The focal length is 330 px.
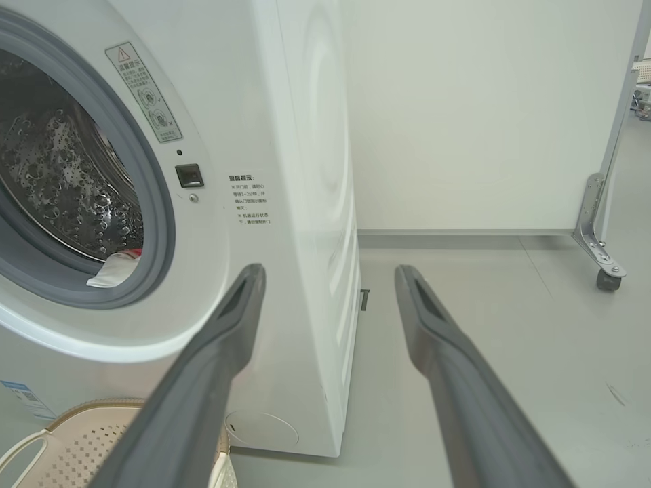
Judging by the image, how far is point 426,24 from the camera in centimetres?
73.3

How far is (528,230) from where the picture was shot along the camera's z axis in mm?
913

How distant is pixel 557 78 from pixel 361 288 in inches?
25.21

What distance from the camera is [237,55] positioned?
0.238m

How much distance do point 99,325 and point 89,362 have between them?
2.60 inches

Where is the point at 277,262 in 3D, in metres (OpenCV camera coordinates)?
(-0.047, 0.017, 0.312)

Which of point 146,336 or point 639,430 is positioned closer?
point 146,336

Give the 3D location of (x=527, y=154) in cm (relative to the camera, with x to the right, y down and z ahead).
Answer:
(48.4, -21.4, 82.1)

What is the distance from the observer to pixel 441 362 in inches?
3.06

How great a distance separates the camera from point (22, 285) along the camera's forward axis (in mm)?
413

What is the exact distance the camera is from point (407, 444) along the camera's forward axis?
1.694ft

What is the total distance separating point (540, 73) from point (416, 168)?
0.318m

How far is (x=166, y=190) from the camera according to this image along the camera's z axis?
31.6 cm

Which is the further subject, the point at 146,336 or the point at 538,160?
the point at 538,160

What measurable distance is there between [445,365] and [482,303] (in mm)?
800

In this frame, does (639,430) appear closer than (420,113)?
Yes

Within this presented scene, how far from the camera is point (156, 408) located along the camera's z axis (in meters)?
0.060
